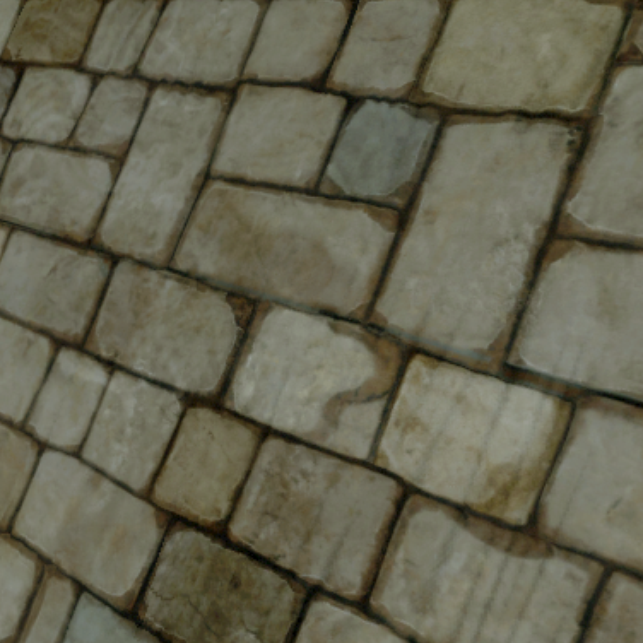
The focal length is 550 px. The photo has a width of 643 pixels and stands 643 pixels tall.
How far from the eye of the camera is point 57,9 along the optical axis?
2.44 m

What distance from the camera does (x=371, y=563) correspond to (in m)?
1.40

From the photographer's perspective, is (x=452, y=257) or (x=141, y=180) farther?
(x=141, y=180)

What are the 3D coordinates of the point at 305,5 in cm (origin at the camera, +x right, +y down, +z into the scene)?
(-7, -105, 198)

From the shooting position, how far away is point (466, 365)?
4.85 ft

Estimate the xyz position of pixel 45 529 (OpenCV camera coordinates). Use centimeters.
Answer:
(-96, 72, 173)

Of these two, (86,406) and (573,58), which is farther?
(86,406)

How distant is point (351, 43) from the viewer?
187 cm

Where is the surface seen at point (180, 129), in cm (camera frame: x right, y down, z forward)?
(-52, -68, 201)

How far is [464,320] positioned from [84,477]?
51.6 inches

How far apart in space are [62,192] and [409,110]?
4.38ft

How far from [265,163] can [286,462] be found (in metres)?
0.98

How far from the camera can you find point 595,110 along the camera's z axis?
1.57 meters

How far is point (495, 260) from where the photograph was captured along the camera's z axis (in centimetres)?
154

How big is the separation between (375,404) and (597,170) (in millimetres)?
812

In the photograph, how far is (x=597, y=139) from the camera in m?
1.54

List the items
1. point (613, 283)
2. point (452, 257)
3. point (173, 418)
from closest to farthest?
point (613, 283) → point (452, 257) → point (173, 418)

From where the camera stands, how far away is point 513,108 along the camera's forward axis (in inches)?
64.6

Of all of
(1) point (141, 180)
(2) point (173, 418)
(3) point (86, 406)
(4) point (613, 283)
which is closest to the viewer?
(4) point (613, 283)

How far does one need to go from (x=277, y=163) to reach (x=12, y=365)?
1.24 meters

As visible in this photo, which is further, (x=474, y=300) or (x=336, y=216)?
(x=336, y=216)

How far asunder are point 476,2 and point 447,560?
1.58 m

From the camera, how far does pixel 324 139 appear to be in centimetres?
181
